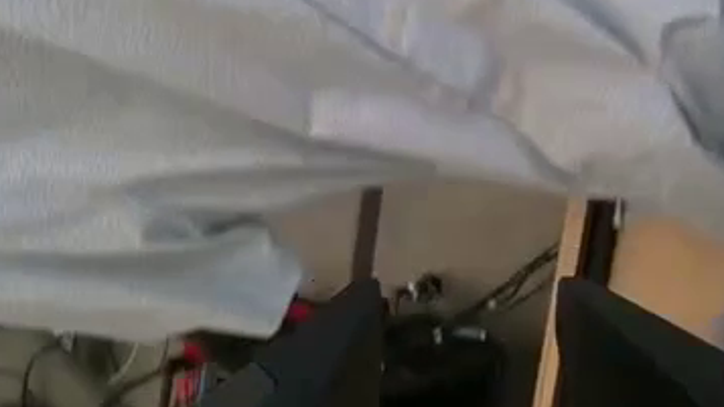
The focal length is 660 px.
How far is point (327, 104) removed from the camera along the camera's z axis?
1.242 feet

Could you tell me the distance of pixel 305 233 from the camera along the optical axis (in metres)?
1.831

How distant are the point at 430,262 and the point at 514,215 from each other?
0.869 ft

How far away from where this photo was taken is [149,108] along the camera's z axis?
1.111 feet

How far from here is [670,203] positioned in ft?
1.275

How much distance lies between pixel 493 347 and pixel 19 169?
111.4 centimetres

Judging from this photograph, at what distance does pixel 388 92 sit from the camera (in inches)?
15.12

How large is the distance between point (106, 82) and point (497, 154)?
0.756 feet

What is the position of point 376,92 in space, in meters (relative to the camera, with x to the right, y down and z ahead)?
(0.009, -0.065, 0.382)

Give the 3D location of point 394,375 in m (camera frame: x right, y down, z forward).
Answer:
(0.060, 0.305, 1.164)

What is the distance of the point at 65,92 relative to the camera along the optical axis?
0.320 metres

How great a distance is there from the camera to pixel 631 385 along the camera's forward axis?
0.251ft

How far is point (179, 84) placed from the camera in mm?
332

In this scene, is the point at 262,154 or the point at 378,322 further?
the point at 262,154

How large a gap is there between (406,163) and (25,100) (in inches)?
8.36

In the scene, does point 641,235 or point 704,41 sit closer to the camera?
point 704,41

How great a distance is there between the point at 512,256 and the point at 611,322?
138.6cm

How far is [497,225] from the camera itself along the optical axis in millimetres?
1462

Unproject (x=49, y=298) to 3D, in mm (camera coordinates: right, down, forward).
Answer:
(-165, 51, 362)

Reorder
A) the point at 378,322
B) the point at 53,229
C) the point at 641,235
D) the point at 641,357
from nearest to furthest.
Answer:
the point at 641,357, the point at 378,322, the point at 53,229, the point at 641,235

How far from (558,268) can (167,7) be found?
1.123 feet

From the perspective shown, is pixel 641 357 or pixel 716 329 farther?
pixel 716 329

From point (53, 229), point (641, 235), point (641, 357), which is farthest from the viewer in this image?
point (641, 235)
